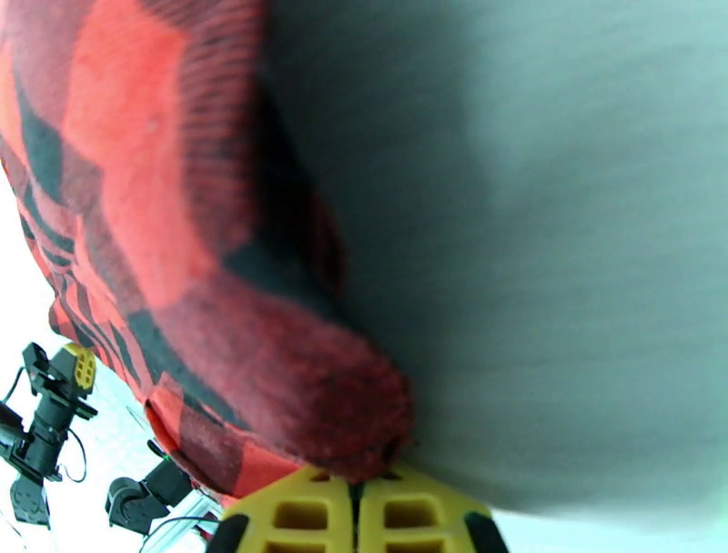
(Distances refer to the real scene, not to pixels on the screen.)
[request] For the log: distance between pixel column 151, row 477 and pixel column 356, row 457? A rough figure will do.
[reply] 52 cm
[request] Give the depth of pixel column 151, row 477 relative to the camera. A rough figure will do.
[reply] 42 cm
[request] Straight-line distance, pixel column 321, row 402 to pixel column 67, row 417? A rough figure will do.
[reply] 49 cm
